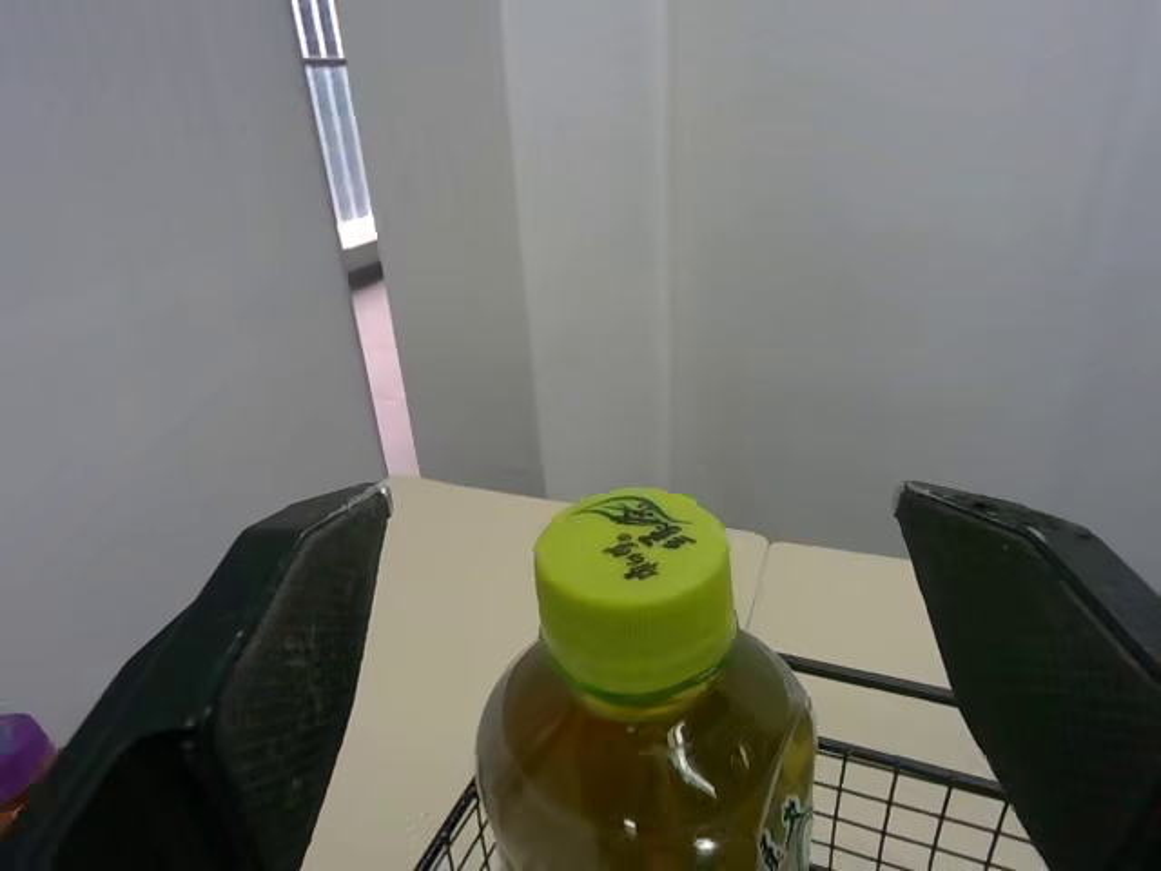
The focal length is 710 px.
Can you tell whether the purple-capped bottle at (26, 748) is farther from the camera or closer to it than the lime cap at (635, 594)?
farther
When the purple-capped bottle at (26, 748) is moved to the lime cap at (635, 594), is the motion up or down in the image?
up
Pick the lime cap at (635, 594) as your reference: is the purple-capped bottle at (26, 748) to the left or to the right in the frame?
left
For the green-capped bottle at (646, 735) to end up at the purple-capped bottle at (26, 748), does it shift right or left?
left
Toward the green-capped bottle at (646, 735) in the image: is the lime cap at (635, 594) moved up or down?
down
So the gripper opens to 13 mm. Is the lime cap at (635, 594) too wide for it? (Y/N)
Y
